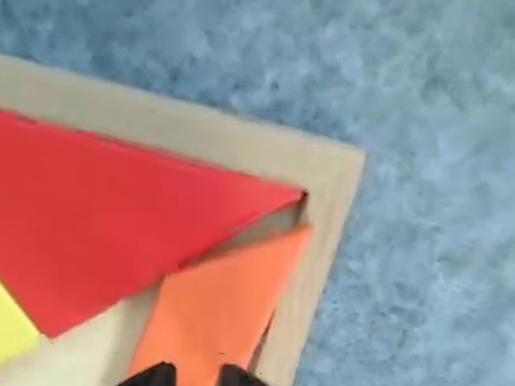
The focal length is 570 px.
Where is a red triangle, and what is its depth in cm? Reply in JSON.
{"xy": [79, 219], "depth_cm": 12.5}
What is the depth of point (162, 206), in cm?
12.3
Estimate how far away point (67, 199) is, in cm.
12.3
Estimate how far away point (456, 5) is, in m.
0.116
